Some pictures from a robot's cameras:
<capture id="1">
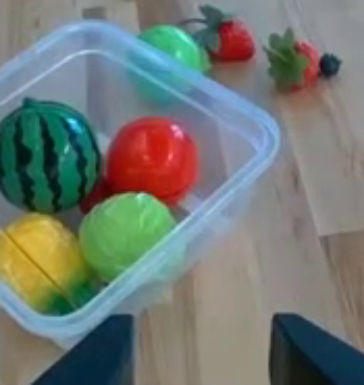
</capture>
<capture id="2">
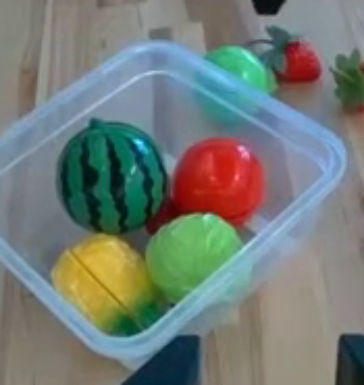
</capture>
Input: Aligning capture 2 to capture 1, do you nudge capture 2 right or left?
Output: left
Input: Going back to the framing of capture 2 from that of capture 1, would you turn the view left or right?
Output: left
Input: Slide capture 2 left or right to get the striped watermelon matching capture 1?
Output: left
